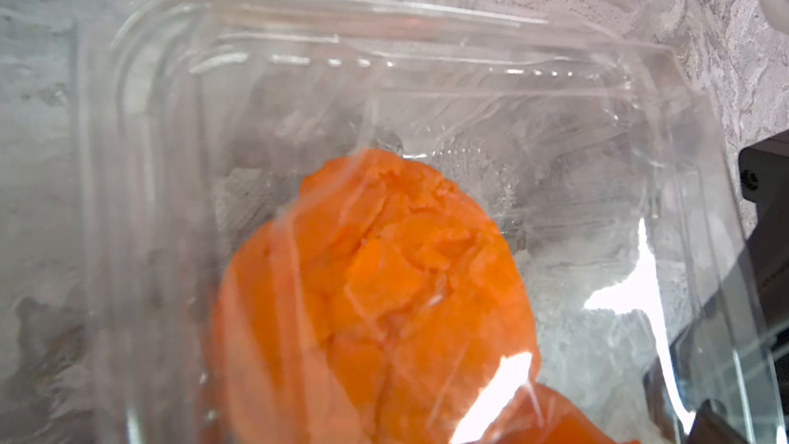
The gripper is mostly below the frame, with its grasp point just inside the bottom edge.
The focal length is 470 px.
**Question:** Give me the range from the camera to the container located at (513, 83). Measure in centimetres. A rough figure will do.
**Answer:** I'd estimate 20 centimetres.

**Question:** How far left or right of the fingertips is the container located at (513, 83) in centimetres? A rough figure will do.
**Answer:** 2 centimetres right, more or less.

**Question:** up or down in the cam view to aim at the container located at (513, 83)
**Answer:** In the picture, up.

